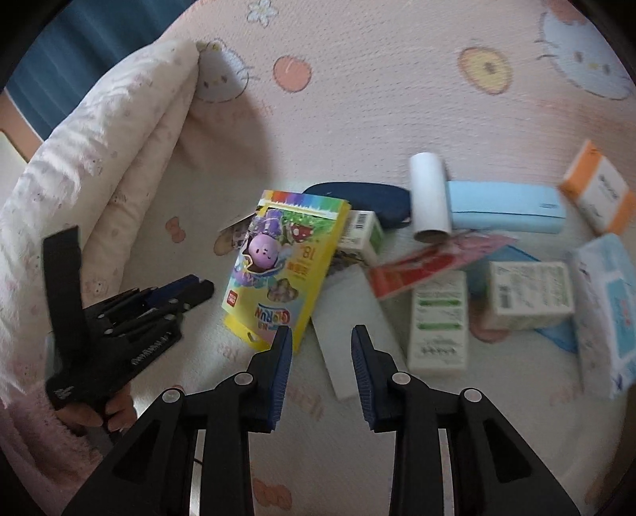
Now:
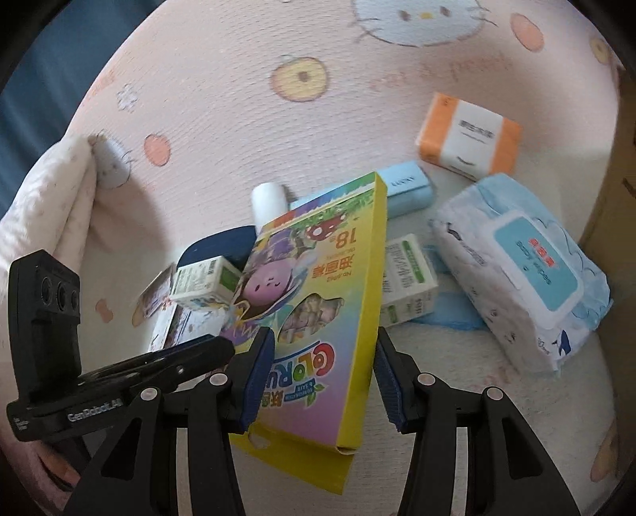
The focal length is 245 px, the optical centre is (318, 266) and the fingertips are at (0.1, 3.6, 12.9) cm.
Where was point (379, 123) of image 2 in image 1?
[537, 140]
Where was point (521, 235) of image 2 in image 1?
[618, 294]
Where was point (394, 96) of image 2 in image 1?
[554, 122]
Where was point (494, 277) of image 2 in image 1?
[600, 319]
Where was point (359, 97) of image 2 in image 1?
[529, 110]
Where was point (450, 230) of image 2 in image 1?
[582, 270]
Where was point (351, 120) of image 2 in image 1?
[517, 127]
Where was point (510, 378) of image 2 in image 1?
[576, 396]
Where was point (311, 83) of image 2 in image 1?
[494, 77]
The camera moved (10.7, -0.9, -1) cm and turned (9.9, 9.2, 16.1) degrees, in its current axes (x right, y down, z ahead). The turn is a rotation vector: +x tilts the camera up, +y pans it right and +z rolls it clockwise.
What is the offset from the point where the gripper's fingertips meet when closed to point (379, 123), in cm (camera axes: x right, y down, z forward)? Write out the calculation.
Same point in image 1: (537, 140)
Lens distortion: too large to triangulate
Depth by eye ≈ 23.8 cm
Right of the camera ≈ 7.0 cm
Down from the camera ≈ -16.2 cm
Offset = (right, down, depth) - fingertips = (7.0, -16.2, 23.8) - (0.1, 3.6, 12.9) = (6.9, -19.8, 10.9) cm
Between the fingers? no
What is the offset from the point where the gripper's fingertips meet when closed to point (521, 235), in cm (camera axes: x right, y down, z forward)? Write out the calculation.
Same point in image 1: (618, 294)
Lens distortion: too large to triangulate
Depth by eye ≈ 13.3 cm
Right of the camera ≈ 15.0 cm
Down from the camera ≈ -2.2 cm
Offset = (right, down, depth) - fingertips = (15.0, -2.2, 13.3) - (0.1, 3.6, 12.9) = (14.9, -5.8, 0.4) cm
Between the fingers? no
